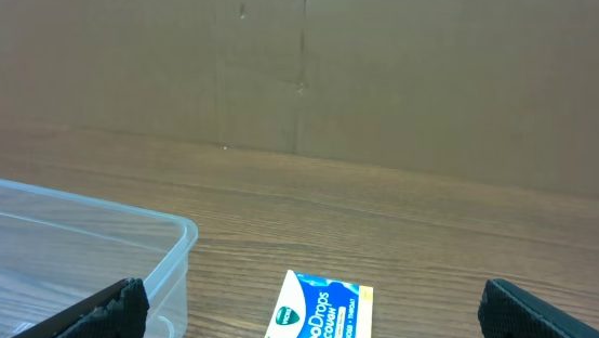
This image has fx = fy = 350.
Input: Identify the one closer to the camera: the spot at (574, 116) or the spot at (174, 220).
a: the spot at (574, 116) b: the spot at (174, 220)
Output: b: the spot at (174, 220)
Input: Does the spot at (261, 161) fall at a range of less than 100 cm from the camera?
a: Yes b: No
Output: a: Yes
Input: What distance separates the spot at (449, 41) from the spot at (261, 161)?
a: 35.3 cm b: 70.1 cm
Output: a: 35.3 cm
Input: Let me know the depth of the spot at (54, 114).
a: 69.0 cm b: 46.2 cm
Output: a: 69.0 cm
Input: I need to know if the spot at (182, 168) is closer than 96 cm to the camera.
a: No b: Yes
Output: b: Yes
